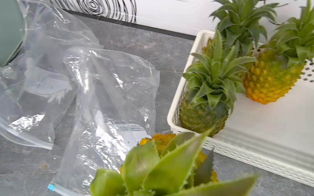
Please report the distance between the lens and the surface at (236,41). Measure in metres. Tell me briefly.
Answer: From the viewpoint of this photo, the surface at (236,41) is 0.306 m away.
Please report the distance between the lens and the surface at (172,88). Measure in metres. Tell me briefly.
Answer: From the viewpoint of this photo, the surface at (172,88) is 0.508 m away.
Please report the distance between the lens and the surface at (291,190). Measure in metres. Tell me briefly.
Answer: From the viewpoint of this photo, the surface at (291,190) is 0.372 m away.
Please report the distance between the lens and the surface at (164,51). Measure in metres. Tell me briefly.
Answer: From the viewpoint of this photo, the surface at (164,51) is 0.568 m away.
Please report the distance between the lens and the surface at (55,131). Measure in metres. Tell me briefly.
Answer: From the viewpoint of this photo, the surface at (55,131) is 0.467 m away.
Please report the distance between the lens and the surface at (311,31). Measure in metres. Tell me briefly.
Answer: From the viewpoint of this photo, the surface at (311,31) is 0.318 m away.
